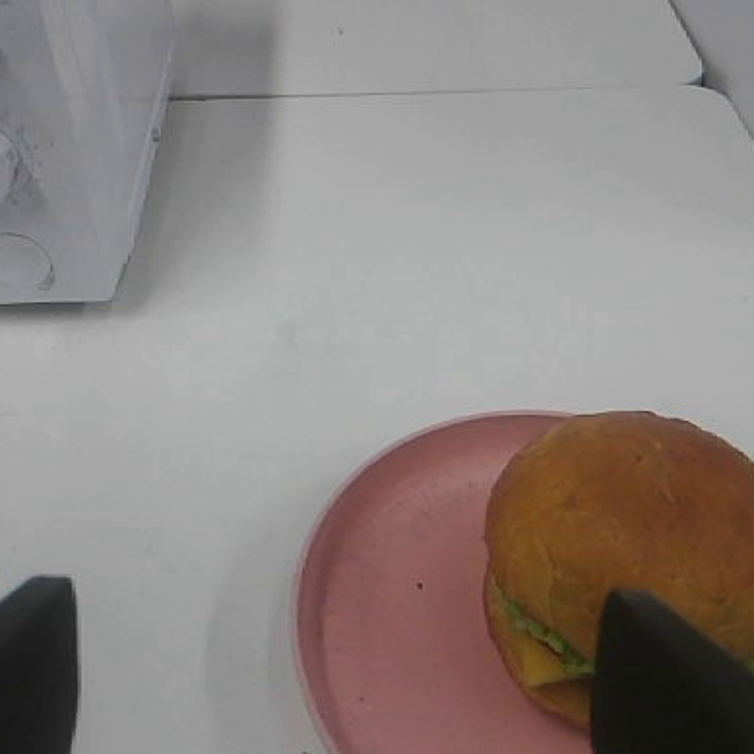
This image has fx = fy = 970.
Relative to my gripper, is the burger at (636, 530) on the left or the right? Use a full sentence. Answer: To line up with the burger at (636, 530), the gripper must shift right.
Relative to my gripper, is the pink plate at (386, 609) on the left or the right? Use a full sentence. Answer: To line up with the pink plate at (386, 609), the gripper must shift right.
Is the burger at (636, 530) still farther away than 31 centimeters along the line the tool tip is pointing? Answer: No.
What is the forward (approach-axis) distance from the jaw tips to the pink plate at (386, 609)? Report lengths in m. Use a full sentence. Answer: The along-axis distance from the fingertips to the pink plate at (386, 609) works out to 0.230 meters.
